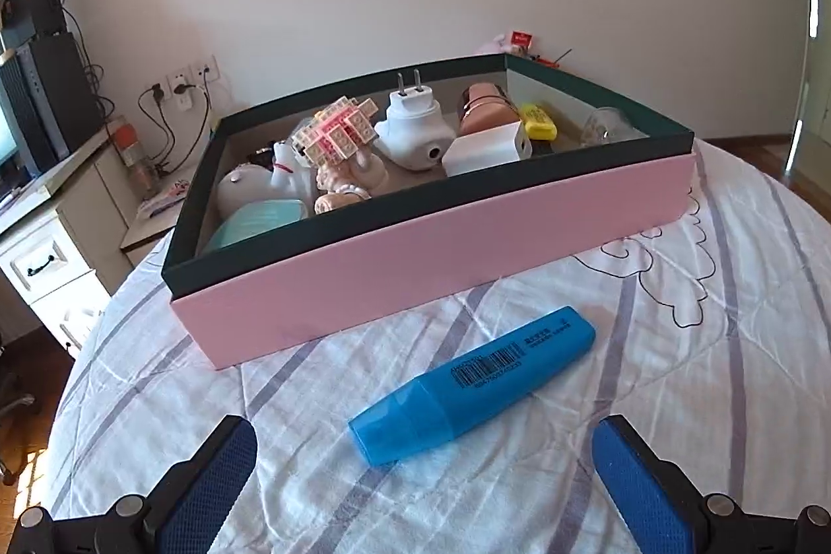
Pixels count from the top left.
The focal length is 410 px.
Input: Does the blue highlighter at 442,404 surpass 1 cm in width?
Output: Yes
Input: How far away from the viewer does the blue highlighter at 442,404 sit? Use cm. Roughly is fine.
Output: 13 cm
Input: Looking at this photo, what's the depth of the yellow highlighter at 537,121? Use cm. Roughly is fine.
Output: 26 cm
